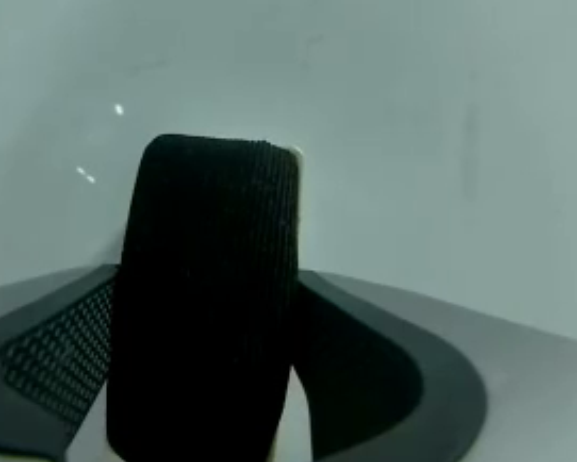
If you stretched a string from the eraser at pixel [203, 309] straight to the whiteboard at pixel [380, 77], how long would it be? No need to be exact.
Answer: Roughly 107 mm in a straight line.
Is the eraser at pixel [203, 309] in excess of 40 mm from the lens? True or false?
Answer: True.
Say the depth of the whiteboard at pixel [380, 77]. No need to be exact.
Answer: It's roughly 121 mm from the lens.
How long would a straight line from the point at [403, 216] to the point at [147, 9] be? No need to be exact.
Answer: 153 mm or so.
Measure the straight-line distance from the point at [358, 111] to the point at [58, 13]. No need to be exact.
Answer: Close to 179 mm.
